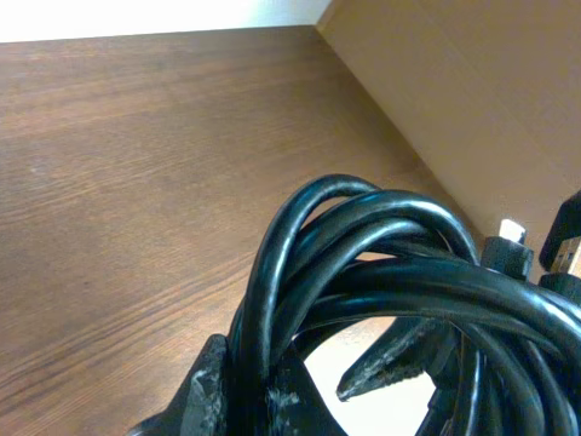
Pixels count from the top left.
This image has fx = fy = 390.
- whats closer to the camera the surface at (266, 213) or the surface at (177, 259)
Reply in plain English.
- The nearer one is the surface at (177, 259).
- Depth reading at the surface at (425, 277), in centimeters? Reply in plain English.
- About 8.7 cm from the camera.
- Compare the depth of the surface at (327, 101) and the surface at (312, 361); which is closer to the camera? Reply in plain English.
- Going with the surface at (312, 361).
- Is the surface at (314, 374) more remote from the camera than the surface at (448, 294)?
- yes
